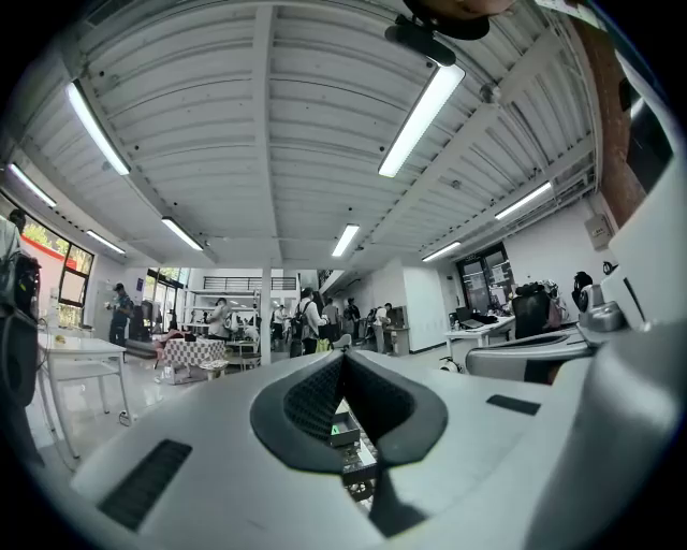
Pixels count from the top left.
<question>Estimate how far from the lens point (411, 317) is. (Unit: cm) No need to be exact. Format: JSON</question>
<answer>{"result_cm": 408}</answer>
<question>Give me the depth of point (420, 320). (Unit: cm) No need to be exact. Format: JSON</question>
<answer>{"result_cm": 412}</answer>
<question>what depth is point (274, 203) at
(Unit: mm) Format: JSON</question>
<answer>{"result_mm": 2337}</answer>
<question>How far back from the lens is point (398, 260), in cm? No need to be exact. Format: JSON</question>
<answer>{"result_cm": 451}</answer>
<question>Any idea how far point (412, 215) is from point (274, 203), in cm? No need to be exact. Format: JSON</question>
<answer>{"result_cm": 252}</answer>
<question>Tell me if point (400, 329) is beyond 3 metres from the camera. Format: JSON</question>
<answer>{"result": true}</answer>
